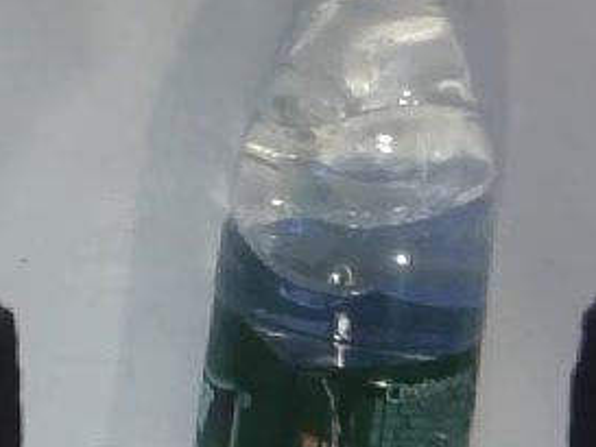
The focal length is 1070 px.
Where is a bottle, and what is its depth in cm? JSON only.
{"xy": [335, 404], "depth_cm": 21.1}
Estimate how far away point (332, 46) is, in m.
0.223
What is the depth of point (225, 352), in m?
0.226
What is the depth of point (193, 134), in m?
0.267
